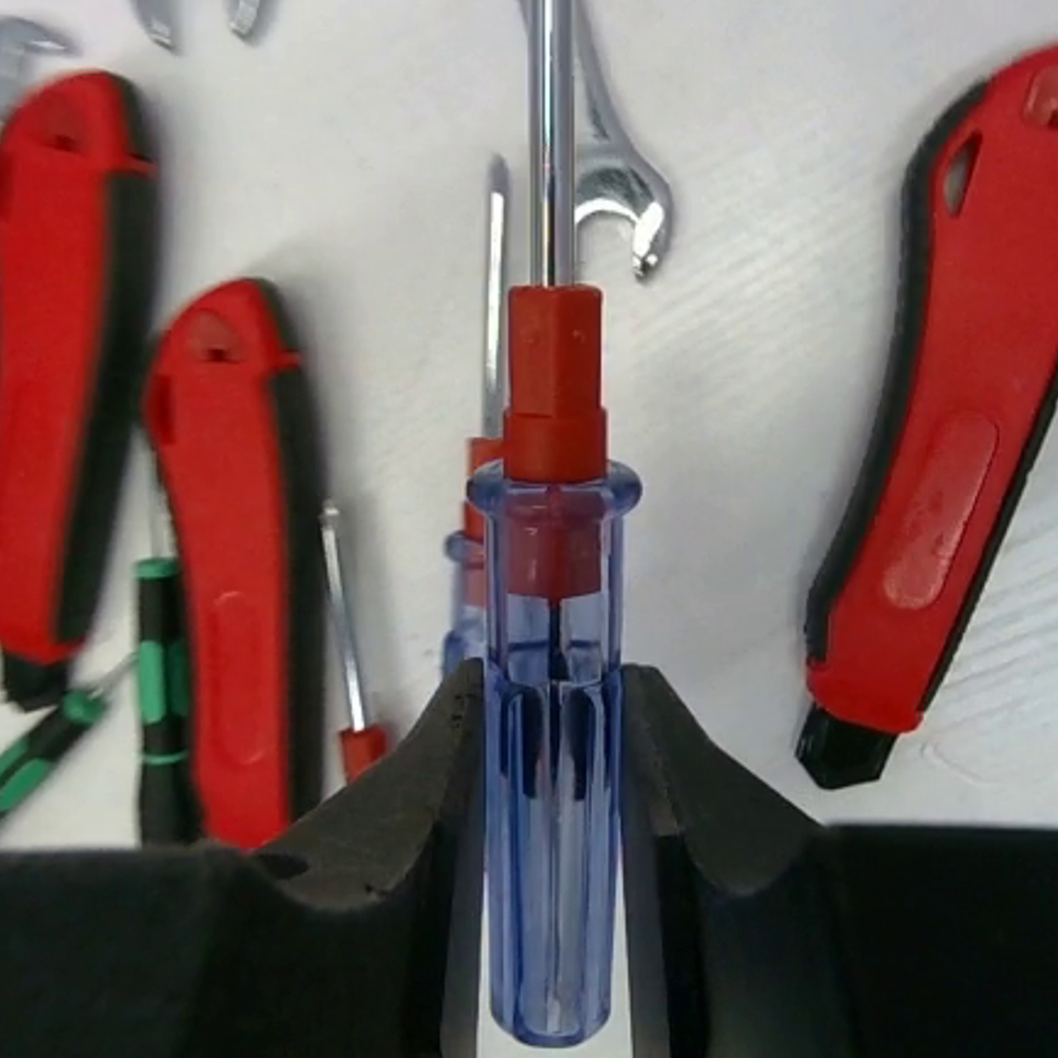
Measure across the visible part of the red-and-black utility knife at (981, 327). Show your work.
True size ≈ 15.0 cm
Edges: (877, 776), (1046, 50)
Apparent size = √((1046 - 877)² + (776 - 50)²) = 745 px
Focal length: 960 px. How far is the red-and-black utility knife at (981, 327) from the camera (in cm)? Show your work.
Depth = focal length · true size / apparent size = 960 · 15.0 / 745 = 19.3 cm
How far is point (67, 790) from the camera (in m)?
0.262
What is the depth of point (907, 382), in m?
0.191
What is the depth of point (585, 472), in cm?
12.3
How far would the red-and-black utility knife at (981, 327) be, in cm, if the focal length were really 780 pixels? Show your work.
Depth = focal length · true size / apparent size = 780 · 15.0 / 745 = 15.7 cm
